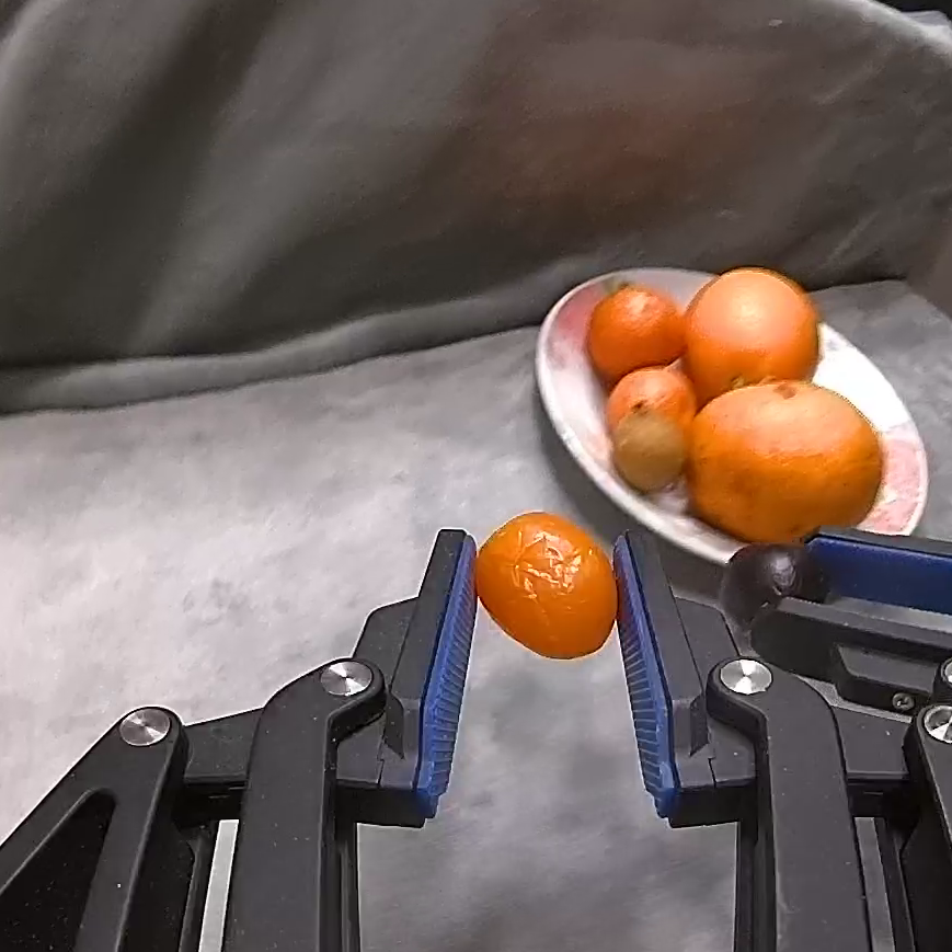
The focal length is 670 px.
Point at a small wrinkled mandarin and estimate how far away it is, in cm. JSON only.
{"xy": [546, 583], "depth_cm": 11.0}
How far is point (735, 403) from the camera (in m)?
0.218
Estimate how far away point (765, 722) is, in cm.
6.9
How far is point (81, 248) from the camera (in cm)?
19.6
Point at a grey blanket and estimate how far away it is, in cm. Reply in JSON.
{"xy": [45, 592], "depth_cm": 16.2}
